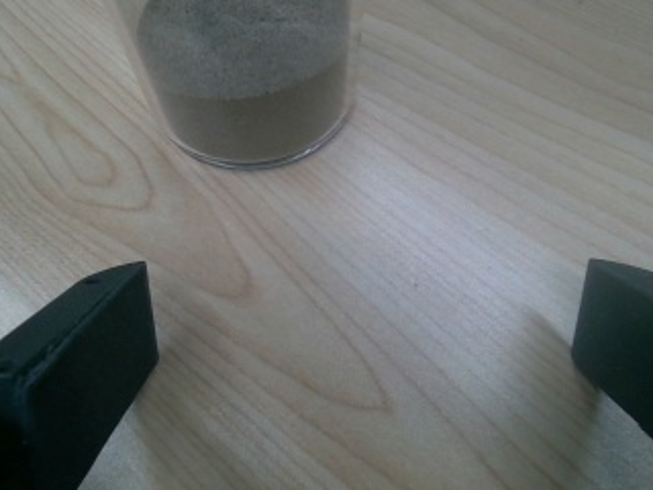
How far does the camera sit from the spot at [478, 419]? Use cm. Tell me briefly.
Roughly 9.8 centimeters.
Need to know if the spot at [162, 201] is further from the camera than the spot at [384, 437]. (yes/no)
yes
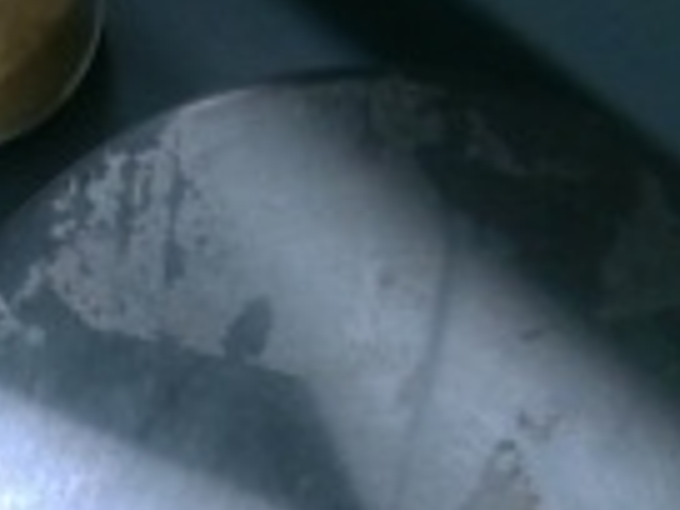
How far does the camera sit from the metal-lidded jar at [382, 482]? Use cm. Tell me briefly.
Roughly 7.2 centimeters.
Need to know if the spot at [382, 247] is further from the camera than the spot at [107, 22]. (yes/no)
no
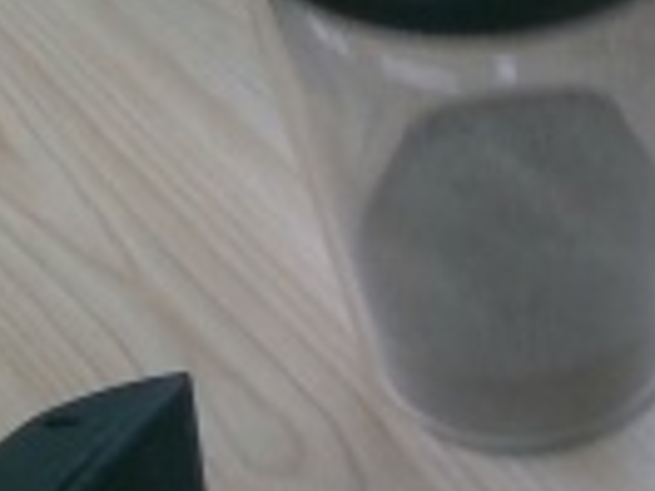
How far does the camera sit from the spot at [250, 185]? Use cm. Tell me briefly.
Roughly 24.4 centimeters.
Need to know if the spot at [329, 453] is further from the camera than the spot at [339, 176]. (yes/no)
yes
